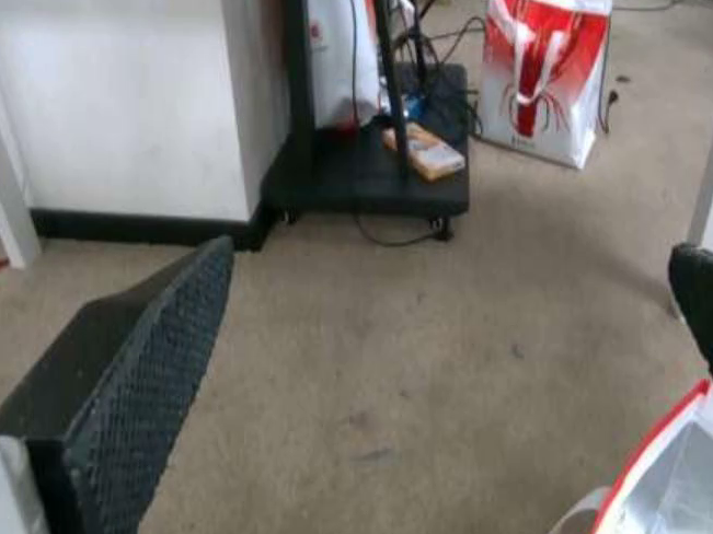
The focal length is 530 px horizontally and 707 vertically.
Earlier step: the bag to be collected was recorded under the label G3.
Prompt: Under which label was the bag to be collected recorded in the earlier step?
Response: The bag was recorded under the label G3.

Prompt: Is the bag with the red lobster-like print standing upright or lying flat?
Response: The bag is standing upright on the floor.

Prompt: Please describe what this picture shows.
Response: The picture shows a beige floor viewed between two dark, textured gripper fingers, with a black wheeled stand, cables, a white wall section and bags with red and white colouring nearby.

Prompt: Estimate the distance between the camera and pixel column 517, row 161. In cm, please.
Response: 128.6 centimetres

Prompt: Is the small red-print bag seen at column 545, row 70 or is pixel column 600, row 302 the farther one from the camera?
Response: the small red-print bag seen at column 545, row 70

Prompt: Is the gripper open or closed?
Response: The gripper is open.

Prompt: Is it the black stand seen at column 369, row 165 or pixel column 204, row 441 that's farther from the camera?
Response: the black stand seen at column 369, row 165

